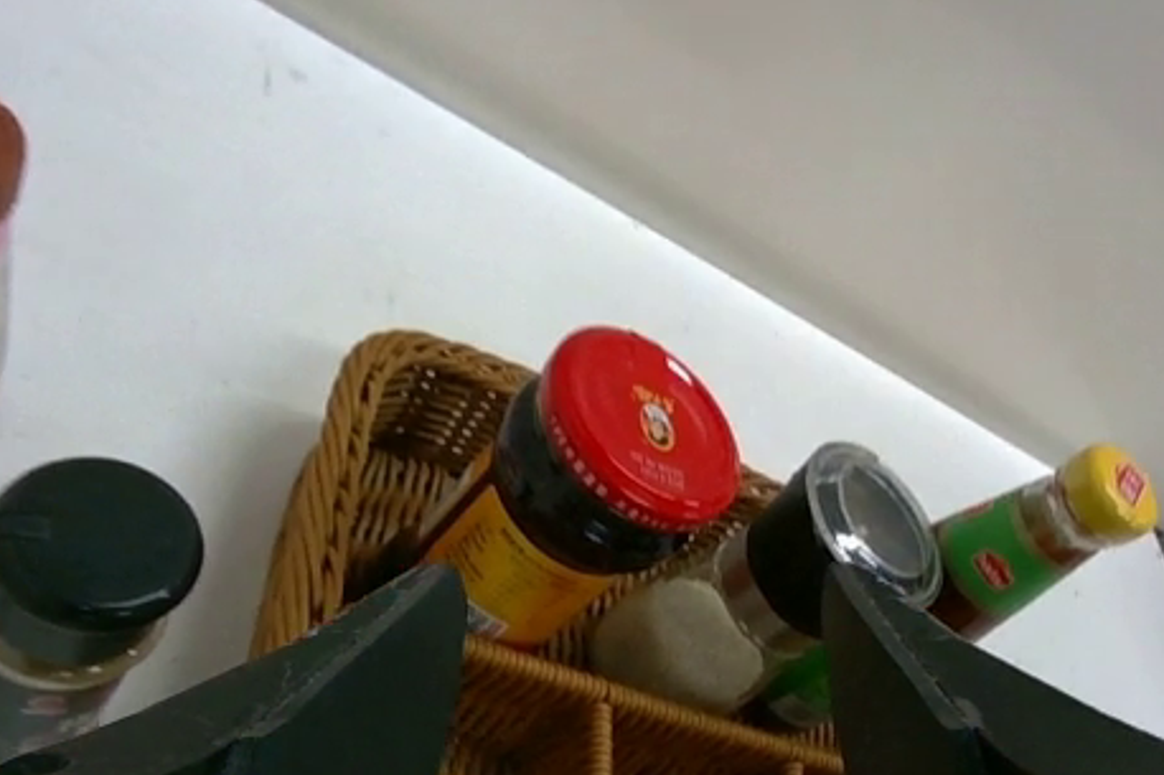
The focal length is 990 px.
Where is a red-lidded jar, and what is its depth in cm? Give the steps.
Position in the image: (613, 461)
Edge pixels: (495, 442), (644, 570)
Apparent span = sqrt((644 - 495)^2 + (570 - 442)^2) = 196 px
Physical span: about 5.5 cm
Distance from the camera = focal length * physical span / apparent span = 990 * 5.5 / 196 = 27.8 cm
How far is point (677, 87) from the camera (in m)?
0.595
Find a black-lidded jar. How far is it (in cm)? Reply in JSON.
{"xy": [92, 545], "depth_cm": 20.2}
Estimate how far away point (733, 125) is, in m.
0.615
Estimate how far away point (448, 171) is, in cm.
53.1
